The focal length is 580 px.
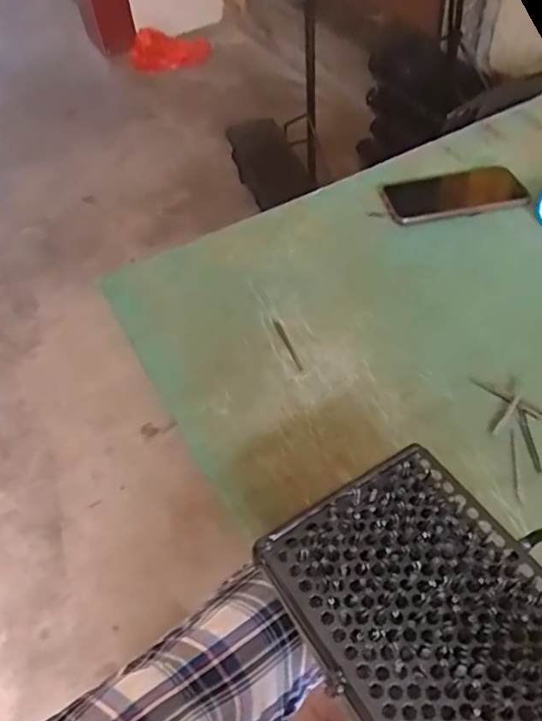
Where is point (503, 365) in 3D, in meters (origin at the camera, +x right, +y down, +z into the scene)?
(0.224, 0.005, 0.562)

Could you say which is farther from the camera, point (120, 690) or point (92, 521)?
point (92, 521)

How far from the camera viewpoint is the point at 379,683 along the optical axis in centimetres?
33.1

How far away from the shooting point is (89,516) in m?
1.18

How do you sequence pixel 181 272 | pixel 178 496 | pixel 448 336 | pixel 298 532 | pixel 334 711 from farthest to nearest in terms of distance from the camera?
pixel 178 496 > pixel 334 711 > pixel 181 272 > pixel 448 336 > pixel 298 532

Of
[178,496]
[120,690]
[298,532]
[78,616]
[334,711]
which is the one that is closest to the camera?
[298,532]

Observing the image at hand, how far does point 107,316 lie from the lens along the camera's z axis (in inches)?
56.56

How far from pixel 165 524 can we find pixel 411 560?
82.5 centimetres

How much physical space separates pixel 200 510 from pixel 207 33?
2.21 metres

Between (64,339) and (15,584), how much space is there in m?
0.63

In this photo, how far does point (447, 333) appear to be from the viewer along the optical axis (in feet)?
1.93

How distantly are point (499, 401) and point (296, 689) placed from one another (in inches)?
12.11

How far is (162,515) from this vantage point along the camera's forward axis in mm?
1134

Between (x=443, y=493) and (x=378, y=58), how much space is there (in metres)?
1.70

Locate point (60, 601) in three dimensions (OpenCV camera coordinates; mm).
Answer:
(-379, 436, 1035)

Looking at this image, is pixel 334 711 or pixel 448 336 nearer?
pixel 448 336

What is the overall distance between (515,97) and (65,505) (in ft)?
3.59

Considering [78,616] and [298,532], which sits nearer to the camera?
[298,532]

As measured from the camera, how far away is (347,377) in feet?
1.84

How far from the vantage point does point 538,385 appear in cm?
54.6

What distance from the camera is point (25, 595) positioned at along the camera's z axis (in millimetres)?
1045

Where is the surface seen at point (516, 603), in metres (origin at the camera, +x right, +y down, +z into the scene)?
(0.148, 0.147, 0.349)

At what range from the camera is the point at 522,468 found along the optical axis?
48.6 centimetres
